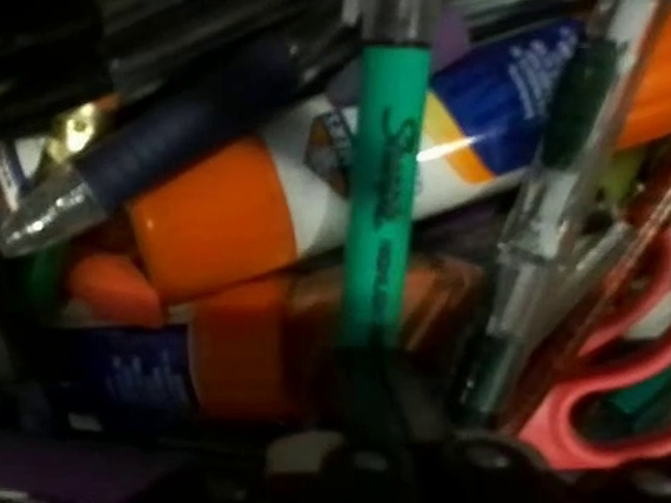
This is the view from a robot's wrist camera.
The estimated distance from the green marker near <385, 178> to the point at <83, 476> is 0.071 m.
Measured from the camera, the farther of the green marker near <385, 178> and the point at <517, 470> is the green marker near <385, 178>.
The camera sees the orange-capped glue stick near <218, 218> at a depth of 0.173 m.
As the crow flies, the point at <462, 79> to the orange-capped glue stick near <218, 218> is 0.048 m.
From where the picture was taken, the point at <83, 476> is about 0.167 m away.
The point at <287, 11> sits 0.166 m from the camera.
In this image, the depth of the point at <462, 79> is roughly 0.181 m.
